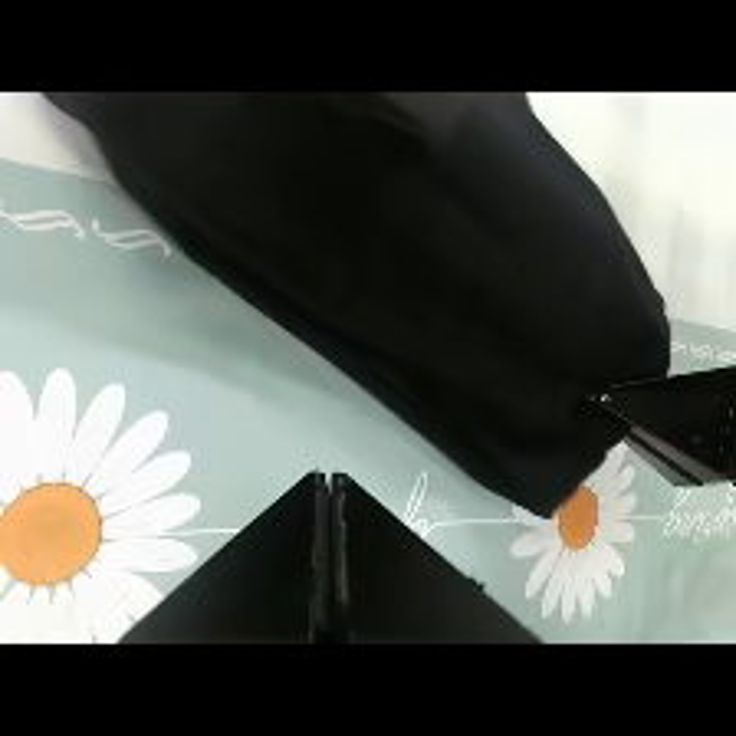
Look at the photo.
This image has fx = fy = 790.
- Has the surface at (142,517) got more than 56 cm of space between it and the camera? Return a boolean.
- false
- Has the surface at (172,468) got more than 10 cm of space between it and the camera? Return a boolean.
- true
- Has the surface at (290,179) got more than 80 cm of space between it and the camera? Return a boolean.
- false
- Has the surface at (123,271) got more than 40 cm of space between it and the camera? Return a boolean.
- false
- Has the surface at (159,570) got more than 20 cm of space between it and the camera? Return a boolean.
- true
